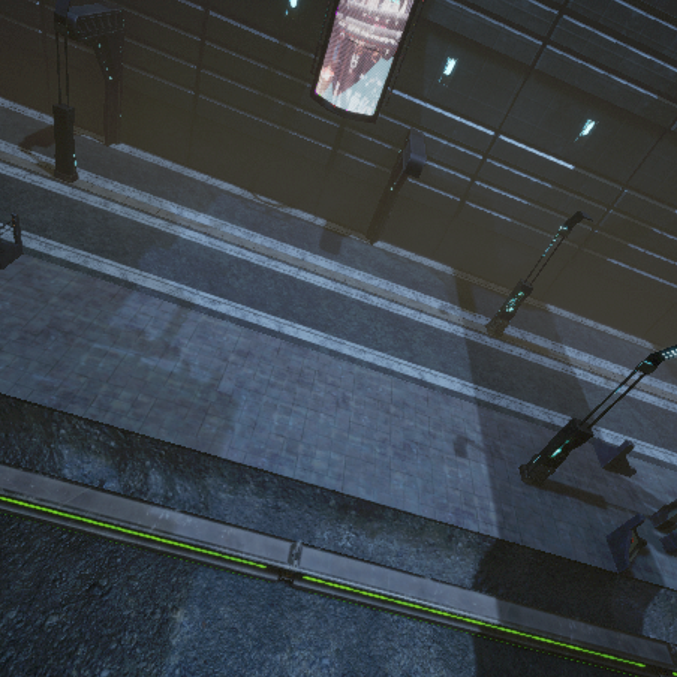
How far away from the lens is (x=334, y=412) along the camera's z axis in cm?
1348

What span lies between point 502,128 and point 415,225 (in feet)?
16.9

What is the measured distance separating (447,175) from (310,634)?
60.2 ft

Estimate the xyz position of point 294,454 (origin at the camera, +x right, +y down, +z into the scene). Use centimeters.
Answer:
(-112, 298, 1185)

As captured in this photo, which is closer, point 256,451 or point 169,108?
point 256,451

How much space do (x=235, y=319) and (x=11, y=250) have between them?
6377 millimetres

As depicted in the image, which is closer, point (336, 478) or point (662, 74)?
point (336, 478)

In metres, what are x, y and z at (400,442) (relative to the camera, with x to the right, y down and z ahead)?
(1.77, 3.03, 13.43)

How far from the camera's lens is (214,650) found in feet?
29.1

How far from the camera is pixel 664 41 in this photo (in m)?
18.0

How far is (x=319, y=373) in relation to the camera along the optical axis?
573 inches

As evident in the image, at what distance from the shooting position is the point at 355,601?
409 inches

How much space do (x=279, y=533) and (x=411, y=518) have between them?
3320mm

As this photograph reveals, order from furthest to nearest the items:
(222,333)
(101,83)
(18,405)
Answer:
(101,83) > (222,333) > (18,405)

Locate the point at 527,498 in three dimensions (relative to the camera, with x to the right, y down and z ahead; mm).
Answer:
(5444, 4641, 13407)

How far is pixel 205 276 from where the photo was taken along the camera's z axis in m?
16.4

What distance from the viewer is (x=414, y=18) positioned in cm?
1852

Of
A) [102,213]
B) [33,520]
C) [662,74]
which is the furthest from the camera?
[662,74]

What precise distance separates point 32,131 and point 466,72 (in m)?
17.2

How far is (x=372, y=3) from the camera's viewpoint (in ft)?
60.4

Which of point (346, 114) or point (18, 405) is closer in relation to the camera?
point (18, 405)

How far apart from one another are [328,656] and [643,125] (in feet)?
71.5

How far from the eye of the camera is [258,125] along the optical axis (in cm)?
2087
